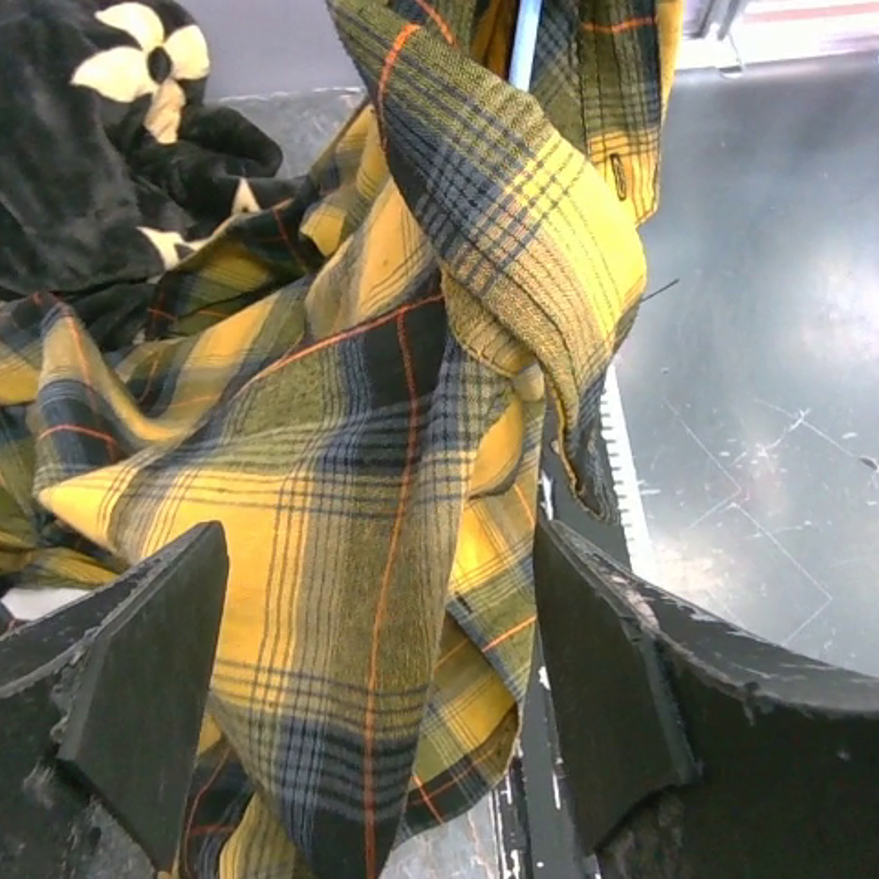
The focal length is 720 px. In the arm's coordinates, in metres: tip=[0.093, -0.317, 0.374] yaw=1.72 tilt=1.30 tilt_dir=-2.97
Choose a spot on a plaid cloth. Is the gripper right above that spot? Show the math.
Plaid cloth: pixel (341, 379)
Spot straight below the gripper: (377, 537)
Gap right in the picture ≈ -0.008 m
Gap up in the picture ≈ 0.041 m
Picture right, in the arm's axes = (cos(yaw), sin(yaw)) = (cos(1.72), sin(1.72)) = (-0.149, 0.989)
Picture up, in the arm's axes = (-sin(yaw), cos(yaw)) = (-0.989, -0.149)
Move = gap right × picture right + gap up × picture up = -0.008 × (-0.149, 0.989) + 0.041 × (-0.989, -0.149) = (-0.039, -0.014) m
New position = tip + move = (0.093, -0.317) + (-0.039, -0.014) = (0.054, -0.331) m
Length of the move = √((-0.039)² + (-0.014)²) = 0.041 m
Lined up (within 0.02 m)? 0.041 ≥ 0.02, so no
